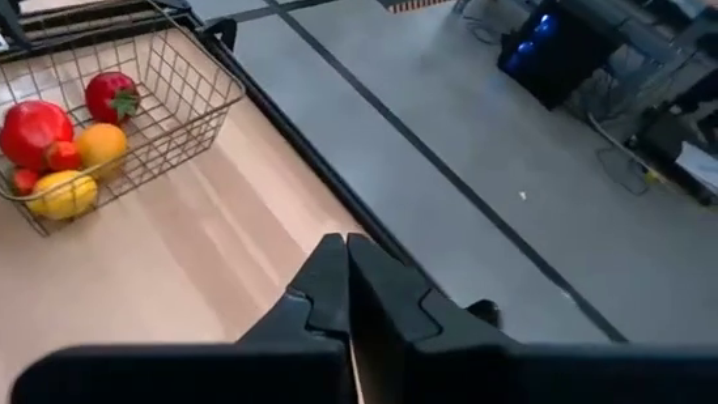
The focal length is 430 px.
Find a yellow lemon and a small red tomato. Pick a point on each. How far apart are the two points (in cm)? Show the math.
Yellow lemon: at (62, 203), depth ≈ 46.2 cm
Small red tomato: at (111, 96), depth ≈ 54.6 cm
Gap across the image ≈ 13.6 cm
Depth gap = 54.6 − 46.2 = 8.4 cm
Total distance = √(gap across the image² + depth gap²) = √(13.6² + 8.4²) = 16.0 cm
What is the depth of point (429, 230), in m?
1.839
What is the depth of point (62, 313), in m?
0.441
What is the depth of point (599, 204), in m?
2.266
